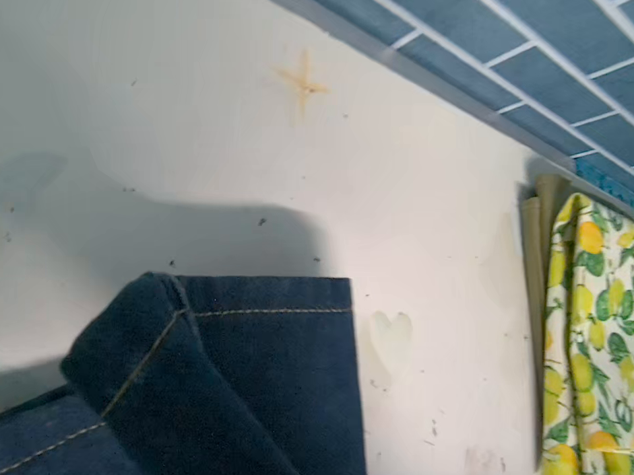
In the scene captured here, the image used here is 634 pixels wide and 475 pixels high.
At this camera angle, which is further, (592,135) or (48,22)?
(592,135)

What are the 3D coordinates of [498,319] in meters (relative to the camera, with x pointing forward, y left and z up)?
(0.300, -0.119, -0.050)

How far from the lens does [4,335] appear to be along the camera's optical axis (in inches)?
5.68

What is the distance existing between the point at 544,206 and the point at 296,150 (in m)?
0.21

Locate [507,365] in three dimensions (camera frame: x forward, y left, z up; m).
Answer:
(0.301, -0.126, -0.079)

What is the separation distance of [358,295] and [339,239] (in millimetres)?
29

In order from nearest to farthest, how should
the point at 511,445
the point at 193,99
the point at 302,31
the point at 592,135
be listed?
the point at 193,99 → the point at 302,31 → the point at 511,445 → the point at 592,135

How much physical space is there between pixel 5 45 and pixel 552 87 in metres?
0.33

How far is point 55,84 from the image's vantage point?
0.524ft

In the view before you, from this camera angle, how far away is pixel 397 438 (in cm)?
23.7

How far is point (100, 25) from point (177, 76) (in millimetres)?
32

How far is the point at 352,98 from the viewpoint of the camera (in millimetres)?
246

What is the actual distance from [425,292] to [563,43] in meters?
0.17

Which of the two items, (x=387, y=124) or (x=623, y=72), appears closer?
(x=387, y=124)

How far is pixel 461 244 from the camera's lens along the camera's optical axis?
28.6 cm

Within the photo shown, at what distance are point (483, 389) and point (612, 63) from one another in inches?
8.51

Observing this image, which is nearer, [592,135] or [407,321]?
[407,321]

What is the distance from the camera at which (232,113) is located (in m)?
0.20

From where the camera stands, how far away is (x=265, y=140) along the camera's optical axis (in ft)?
0.69

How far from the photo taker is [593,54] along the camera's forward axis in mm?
288

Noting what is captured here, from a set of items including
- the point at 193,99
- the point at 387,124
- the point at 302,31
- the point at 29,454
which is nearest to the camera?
the point at 29,454

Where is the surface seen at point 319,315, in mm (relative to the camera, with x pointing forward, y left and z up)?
(191, -1, -30)

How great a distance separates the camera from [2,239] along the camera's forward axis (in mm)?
146
